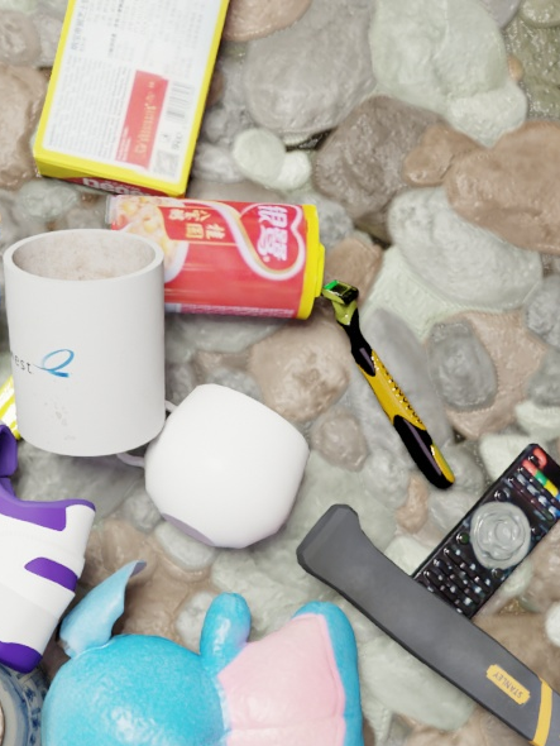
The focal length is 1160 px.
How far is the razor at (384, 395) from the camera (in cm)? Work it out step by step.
Edges: (332, 281), (442, 490)
Actual size across the view ≈ 14.2 cm
Size in pixels = √((442 - 332)² + (490 - 281)²) = 236 px
Depth = focal length · actual size / size in pixels = 1160 · 14.2 / 236 = 69.8 cm
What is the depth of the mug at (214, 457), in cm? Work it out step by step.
Edges: (173, 409), (280, 529)
Actual size across the view ≈ 9.3 cm
Size in pixels = √((280 - 173)² + (529 - 409)²) = 161 px
Depth = focal length · actual size / size in pixels = 1160 · 9.3 / 161 = 67.0 cm
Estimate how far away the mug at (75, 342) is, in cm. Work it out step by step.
Edges: (84, 228), (84, 457)
Actual size across the view ≈ 12.6 cm
Size in pixels = 457 - 228 = 229 px
Depth = focal length · actual size / size in pixels = 1160 · 12.6 / 229 = 63.8 cm
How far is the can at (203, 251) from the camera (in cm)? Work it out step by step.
Edges: (110, 227), (320, 240)
Actual size across the view ≈ 12.4 cm
Size in pixels = √((320 - 110)² + (240 - 227)²) = 210 px
Depth = focal length · actual size / size in pixels = 1160 · 12.4 / 210 = 68.5 cm
